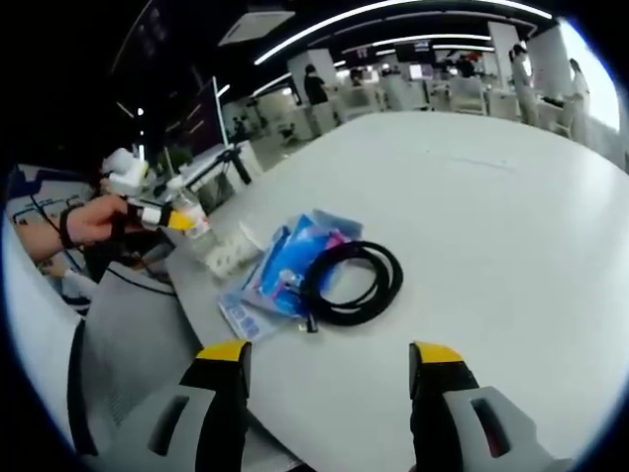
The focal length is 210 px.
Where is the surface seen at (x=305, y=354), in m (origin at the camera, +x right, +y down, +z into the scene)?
(-0.010, 0.119, 0.187)

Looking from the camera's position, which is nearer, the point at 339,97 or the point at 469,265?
the point at 469,265

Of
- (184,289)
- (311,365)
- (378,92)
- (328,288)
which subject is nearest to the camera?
(311,365)

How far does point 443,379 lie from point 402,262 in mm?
182

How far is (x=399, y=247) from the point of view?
0.251m

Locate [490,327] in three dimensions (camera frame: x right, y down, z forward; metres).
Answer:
(0.165, 0.085, 0.131)

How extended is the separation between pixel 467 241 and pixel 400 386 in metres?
0.190

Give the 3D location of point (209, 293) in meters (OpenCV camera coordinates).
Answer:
(-0.180, 0.095, 0.316)

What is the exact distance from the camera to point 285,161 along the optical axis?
730 millimetres

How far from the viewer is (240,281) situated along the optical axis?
0.294 m

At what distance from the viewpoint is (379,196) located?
350mm

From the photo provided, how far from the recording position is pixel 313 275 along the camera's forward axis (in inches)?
9.27

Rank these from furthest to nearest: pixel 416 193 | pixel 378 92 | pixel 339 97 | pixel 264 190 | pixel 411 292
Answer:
pixel 339 97
pixel 378 92
pixel 264 190
pixel 416 193
pixel 411 292

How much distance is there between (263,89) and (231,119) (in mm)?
998

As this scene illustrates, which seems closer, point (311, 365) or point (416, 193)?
point (311, 365)

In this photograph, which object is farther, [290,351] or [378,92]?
[378,92]

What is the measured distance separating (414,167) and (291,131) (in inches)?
159.53

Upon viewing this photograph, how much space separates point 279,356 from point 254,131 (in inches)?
195.61

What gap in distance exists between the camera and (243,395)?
0.067m

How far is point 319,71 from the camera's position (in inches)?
113.83

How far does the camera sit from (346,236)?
276 mm

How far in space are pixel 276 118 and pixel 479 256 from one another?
16.037 feet

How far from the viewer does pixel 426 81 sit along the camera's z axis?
220.8 centimetres
